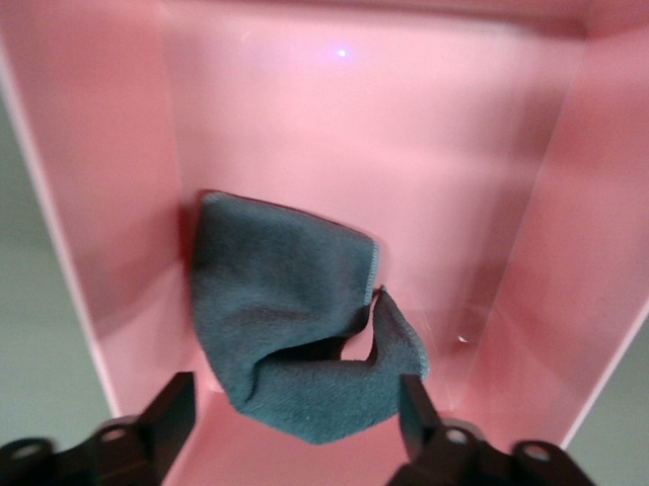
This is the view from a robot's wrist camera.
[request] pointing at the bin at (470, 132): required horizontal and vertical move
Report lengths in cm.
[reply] 9.4 cm to the right / 11.7 cm up
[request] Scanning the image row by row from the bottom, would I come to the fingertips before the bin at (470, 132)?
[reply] yes
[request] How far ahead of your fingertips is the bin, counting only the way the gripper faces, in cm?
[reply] ~7.4 cm
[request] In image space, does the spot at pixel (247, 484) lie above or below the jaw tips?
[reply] below
